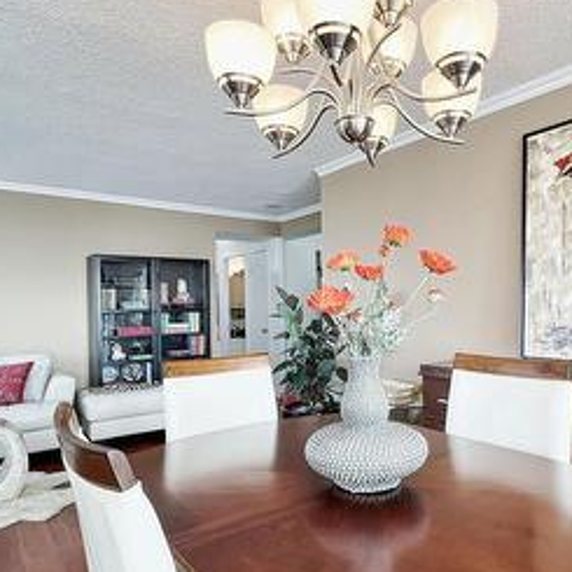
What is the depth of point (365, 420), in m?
1.14
